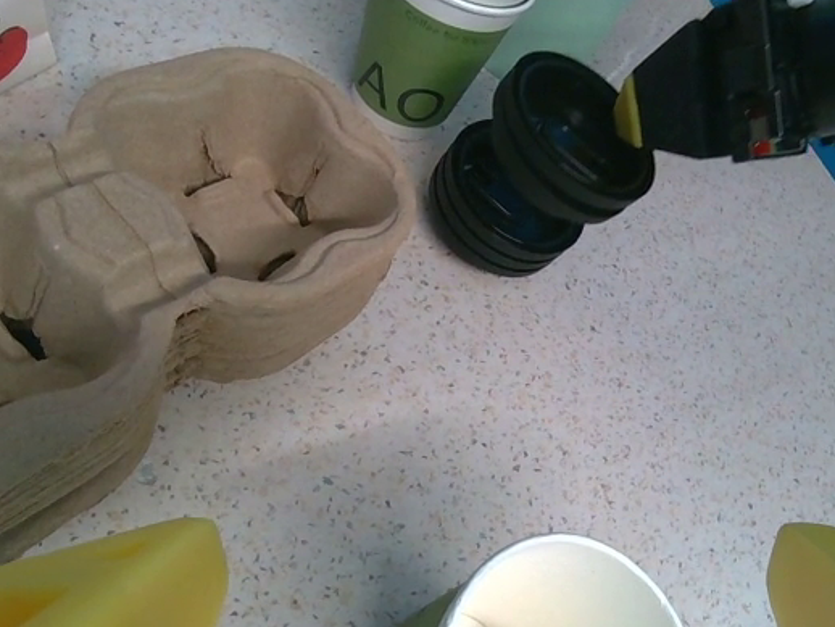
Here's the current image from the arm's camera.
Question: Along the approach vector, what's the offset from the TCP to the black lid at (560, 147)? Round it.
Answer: Along where the gripper points, the separation between its tips and the black lid at (560, 147) is 23 cm.

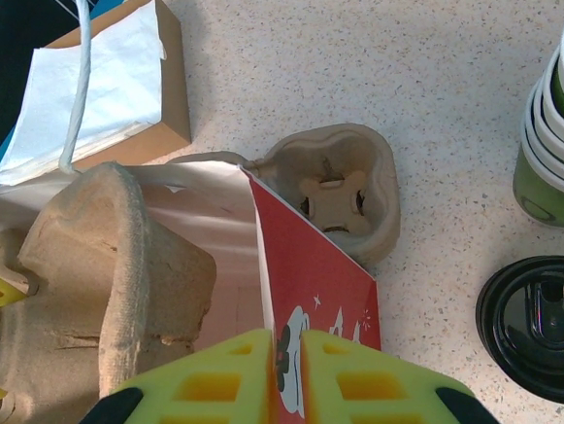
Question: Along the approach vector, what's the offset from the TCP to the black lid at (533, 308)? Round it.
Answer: Along where the gripper points, the separation between its tips and the black lid at (533, 308) is 13 cm.

